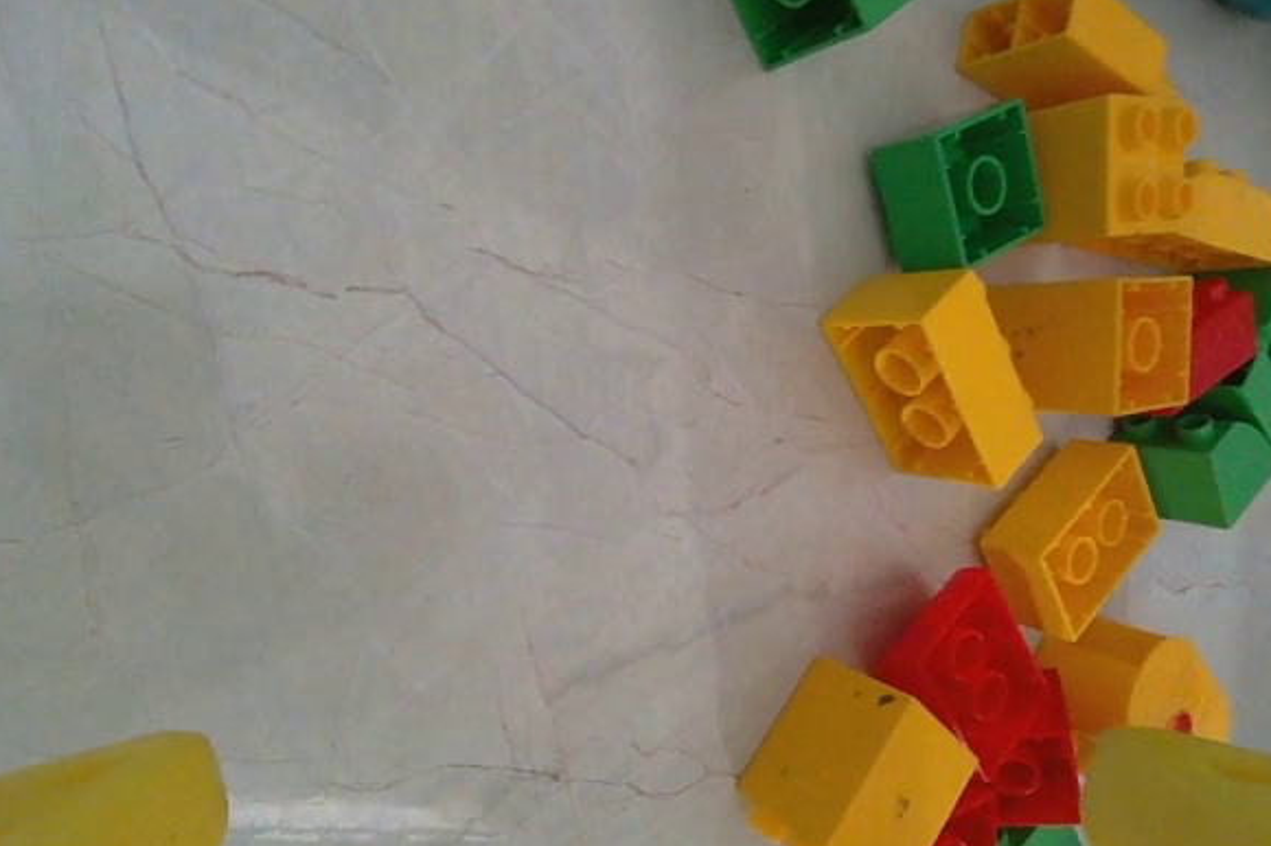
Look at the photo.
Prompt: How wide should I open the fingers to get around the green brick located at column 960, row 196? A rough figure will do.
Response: 4 cm

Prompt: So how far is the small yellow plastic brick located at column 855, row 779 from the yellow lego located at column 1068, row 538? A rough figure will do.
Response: 10 cm

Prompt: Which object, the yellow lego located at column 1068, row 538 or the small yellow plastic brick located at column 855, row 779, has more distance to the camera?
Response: the yellow lego

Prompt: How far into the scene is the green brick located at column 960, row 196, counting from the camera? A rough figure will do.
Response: 20 cm

